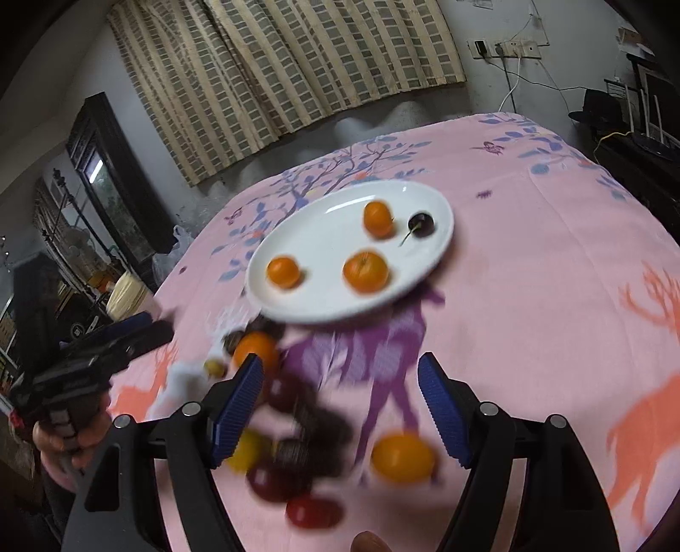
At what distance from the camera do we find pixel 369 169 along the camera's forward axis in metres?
0.48

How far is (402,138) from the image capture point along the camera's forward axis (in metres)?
0.56

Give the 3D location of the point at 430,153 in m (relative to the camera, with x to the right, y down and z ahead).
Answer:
(0.176, -0.271, 0.450)

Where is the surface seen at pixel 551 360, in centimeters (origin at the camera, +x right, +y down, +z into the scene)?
(14.6, 5.0, 13.4)

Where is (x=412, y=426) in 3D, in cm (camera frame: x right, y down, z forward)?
(4.8, 9.3, 15.6)

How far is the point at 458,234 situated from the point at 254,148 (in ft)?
3.28

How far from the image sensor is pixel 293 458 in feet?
0.43

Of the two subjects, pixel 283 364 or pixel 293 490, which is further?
pixel 283 364

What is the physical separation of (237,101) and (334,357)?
42.04 inches

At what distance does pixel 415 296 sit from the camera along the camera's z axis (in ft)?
0.76

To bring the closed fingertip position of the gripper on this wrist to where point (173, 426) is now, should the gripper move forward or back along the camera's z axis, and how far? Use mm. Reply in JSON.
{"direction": "back", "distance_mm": 68}

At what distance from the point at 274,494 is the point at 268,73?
1126 mm

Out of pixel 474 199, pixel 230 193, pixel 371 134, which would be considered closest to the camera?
pixel 474 199

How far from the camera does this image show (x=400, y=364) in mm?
193

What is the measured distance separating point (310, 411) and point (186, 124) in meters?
1.36

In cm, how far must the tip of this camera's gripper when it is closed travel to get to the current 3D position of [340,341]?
10.3

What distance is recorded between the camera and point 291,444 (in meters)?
0.14

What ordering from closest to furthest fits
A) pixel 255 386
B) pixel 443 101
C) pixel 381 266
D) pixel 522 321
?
pixel 255 386, pixel 522 321, pixel 381 266, pixel 443 101

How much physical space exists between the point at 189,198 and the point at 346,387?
5.295ft

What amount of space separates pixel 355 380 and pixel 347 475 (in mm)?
77

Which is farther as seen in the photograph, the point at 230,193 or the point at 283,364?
the point at 230,193

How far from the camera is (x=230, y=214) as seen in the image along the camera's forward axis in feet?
2.14

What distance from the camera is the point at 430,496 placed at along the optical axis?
0.11m

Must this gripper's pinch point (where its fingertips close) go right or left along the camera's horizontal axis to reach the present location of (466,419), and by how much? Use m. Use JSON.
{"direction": "right", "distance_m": 0.039}

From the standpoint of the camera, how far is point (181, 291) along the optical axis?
1.513ft

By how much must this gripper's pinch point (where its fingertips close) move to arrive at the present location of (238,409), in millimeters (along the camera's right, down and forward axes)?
(-39, 8, -45)

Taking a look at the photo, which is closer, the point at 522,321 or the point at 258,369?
the point at 258,369
